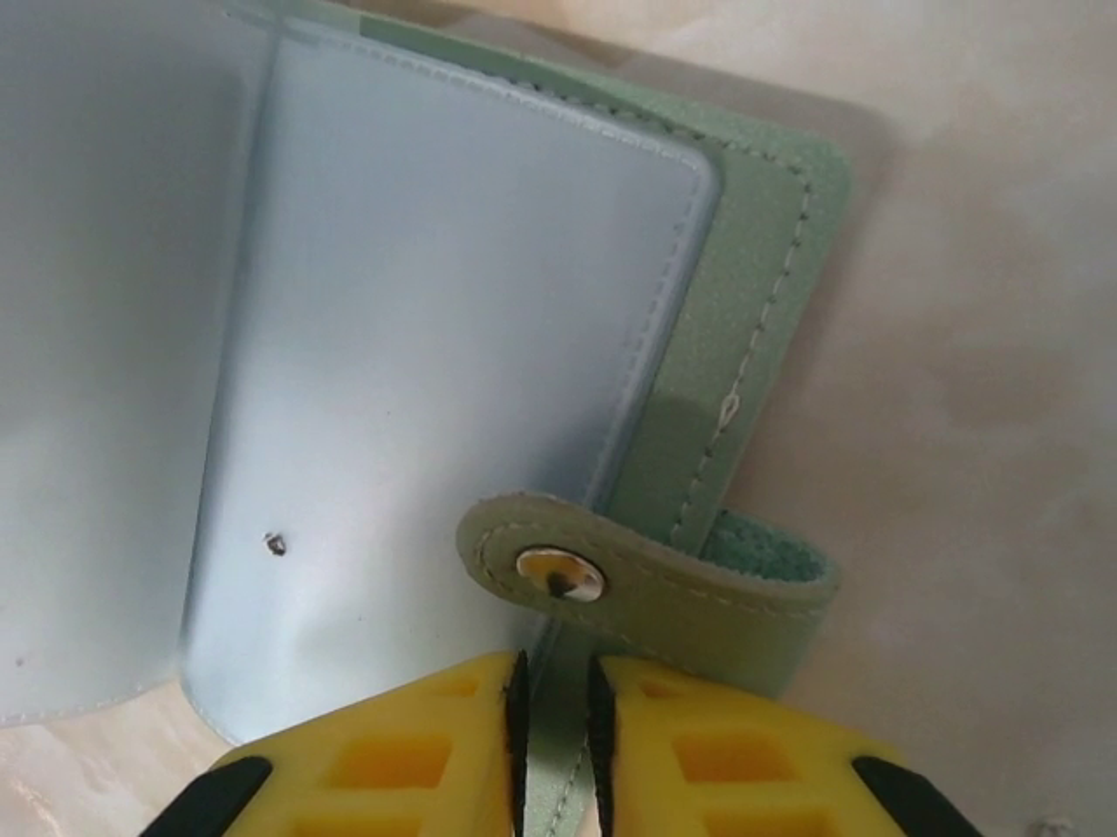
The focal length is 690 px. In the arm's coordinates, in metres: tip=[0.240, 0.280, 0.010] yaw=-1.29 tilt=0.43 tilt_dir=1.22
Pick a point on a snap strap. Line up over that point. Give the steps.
Snap strap: at (644, 585)
Going straight down, the gripper lands at: (563, 685)
Gap right in the image ~ 0.013 m
Gap up in the image ~ 0.020 m
Image right, in the arm's axes = (cos(yaw), sin(yaw)) = (cos(-1.29), sin(-1.29)) = (0.277, -0.961)
Image up, in the arm's axes = (-sin(yaw), cos(yaw)) = (0.961, 0.277)
Move = gap right * image right + gap up * image up = 0.013 * (0.277, -0.961) + 0.020 * (0.961, 0.277) = (0.023, -0.007) m
Goal = tip + move = (0.240, 0.280) + (0.023, -0.007) = (0.263, 0.273) m
Distance to move = sqrt(0.023**2 + (-0.007)**2) = 0.024 m
Lined up to begin with (within 0.02 m)? 0.024 >= 0.02, so no
